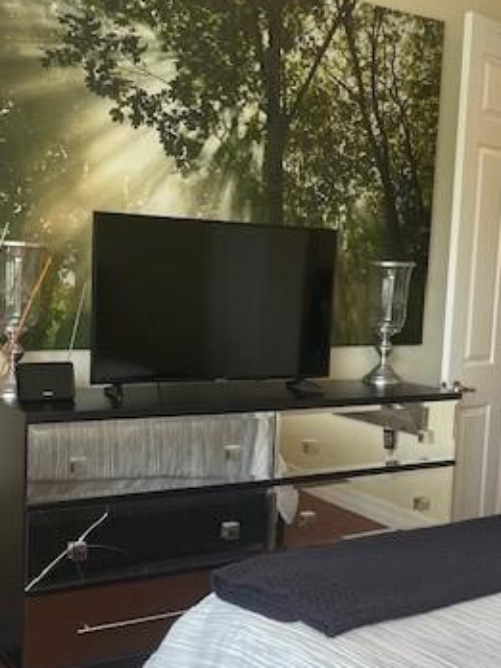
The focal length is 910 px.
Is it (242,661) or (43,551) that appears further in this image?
(43,551)

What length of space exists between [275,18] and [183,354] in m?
1.30

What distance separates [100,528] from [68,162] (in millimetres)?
1167

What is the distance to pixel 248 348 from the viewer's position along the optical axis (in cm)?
309

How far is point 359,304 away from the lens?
11.9 ft

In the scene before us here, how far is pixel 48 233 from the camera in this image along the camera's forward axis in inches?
116

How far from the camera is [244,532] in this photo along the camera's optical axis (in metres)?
2.90

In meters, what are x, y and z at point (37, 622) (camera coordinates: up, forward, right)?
(-0.81, 2.53, -0.60)

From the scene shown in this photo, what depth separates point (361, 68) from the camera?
356 centimetres

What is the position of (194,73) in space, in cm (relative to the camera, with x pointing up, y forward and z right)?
(89, 317, -19)

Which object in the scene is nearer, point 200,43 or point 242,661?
point 242,661

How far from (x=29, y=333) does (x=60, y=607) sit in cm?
86

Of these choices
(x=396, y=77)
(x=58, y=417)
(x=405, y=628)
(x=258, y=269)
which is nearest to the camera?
(x=405, y=628)

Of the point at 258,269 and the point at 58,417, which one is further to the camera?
the point at 258,269

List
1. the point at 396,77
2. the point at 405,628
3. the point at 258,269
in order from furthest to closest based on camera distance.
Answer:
the point at 396,77, the point at 258,269, the point at 405,628

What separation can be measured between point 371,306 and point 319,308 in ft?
1.45

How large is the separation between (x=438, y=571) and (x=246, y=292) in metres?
1.60

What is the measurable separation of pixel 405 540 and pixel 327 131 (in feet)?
6.74

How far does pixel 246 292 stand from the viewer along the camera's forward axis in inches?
121

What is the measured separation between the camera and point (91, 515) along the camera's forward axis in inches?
103

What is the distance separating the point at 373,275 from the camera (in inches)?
142

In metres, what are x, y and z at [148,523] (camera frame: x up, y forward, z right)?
(-0.57, 2.75, -0.31)

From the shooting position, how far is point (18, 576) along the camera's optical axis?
255 cm
